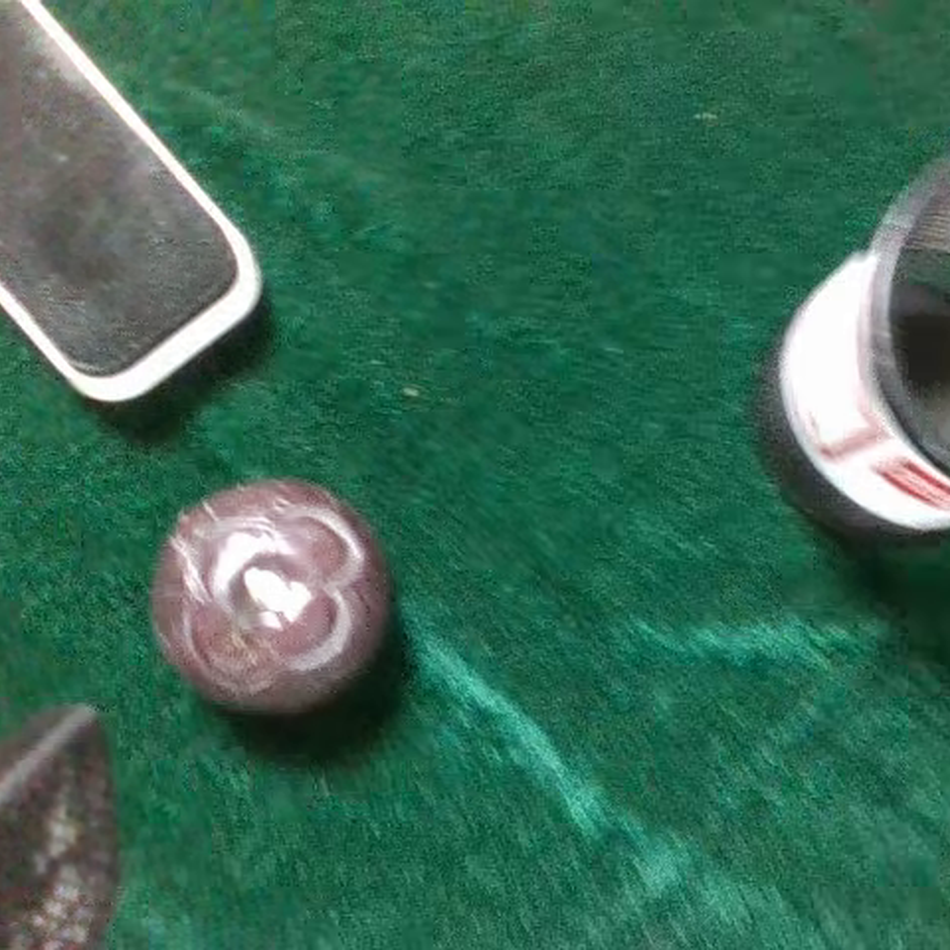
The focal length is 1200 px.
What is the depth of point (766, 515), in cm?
35.7
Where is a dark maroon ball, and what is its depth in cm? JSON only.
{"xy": [272, 578], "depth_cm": 28.7}
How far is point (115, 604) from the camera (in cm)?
33.3
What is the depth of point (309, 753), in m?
0.331
